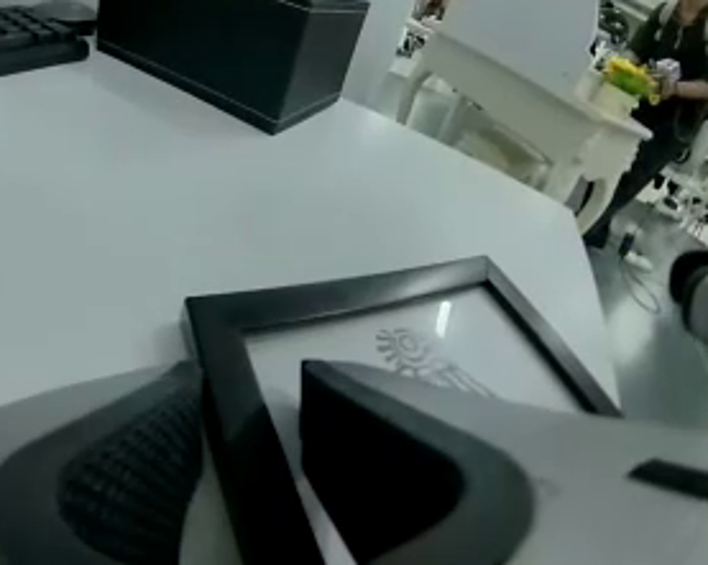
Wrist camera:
The scene depth at the spot at pixel (67, 157) is 15 cm.
The spot at pixel (302, 47) sits 21 cm from the camera.
In the real scene, the spot at pixel (471, 402) and the spot at pixel (67, 157) are separated by 20 cm, point to point.
From the spot at pixel (218, 325) to the spot at pixel (302, 47) it is 18 cm.
